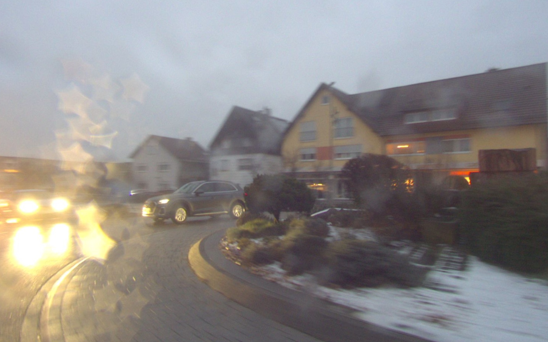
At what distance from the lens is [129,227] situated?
43.1 ft

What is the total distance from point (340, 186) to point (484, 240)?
33.7 m

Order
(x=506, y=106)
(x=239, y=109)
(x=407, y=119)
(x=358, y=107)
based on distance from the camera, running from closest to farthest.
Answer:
(x=506, y=106) < (x=407, y=119) < (x=358, y=107) < (x=239, y=109)

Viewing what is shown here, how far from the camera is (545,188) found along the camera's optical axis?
569 centimetres

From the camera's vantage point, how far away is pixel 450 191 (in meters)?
6.86

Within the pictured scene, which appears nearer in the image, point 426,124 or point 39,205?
point 39,205

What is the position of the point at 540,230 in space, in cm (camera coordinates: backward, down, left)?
(-501, 74, -339)

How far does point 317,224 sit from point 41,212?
14.5 meters

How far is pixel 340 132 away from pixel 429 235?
110 ft

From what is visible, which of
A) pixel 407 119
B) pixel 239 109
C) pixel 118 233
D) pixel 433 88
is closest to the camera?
pixel 118 233

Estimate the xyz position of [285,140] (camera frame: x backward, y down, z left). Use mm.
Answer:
(-42409, -3352, -1264)

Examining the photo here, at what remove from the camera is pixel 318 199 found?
8.54 meters

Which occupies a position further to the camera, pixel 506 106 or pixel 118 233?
pixel 506 106

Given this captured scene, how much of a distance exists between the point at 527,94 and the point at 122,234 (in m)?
33.6

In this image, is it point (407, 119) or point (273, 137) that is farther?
point (273, 137)

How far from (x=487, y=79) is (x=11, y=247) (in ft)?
128

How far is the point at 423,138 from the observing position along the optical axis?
34.0 metres

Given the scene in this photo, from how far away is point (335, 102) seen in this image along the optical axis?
1539 inches

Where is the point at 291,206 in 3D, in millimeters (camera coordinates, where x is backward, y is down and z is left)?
(-7906, 726, -356)

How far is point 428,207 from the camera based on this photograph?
6651mm

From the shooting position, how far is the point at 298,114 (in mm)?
40906

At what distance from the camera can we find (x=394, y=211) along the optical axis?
277 inches

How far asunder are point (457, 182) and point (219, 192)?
10.2 metres
